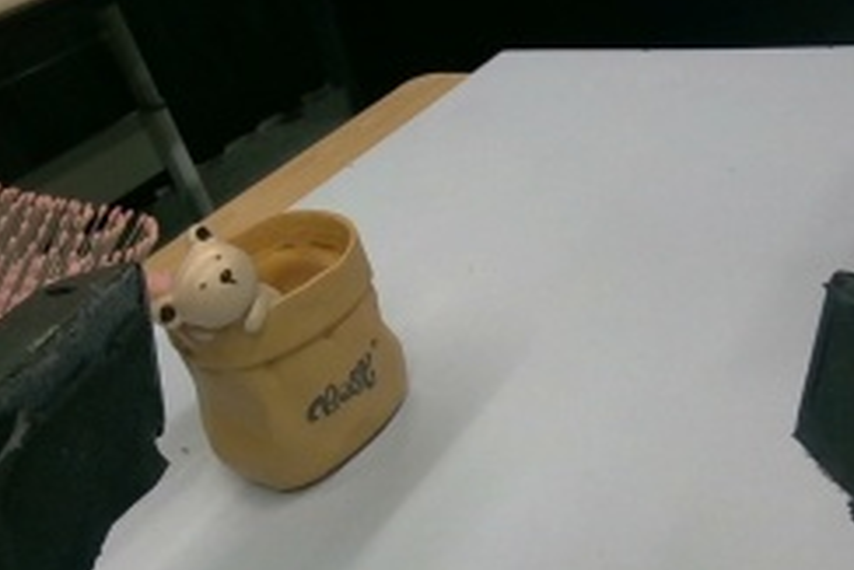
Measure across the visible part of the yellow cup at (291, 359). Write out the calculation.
True size ~ 10.1 cm
Endpoints: (244, 234), (333, 469)
Size in the image = sqrt((333 - 244)**2 + (469 - 234)**2) = 251 px
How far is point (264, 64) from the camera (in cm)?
239.8
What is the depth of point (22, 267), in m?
0.201
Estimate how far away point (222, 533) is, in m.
0.282
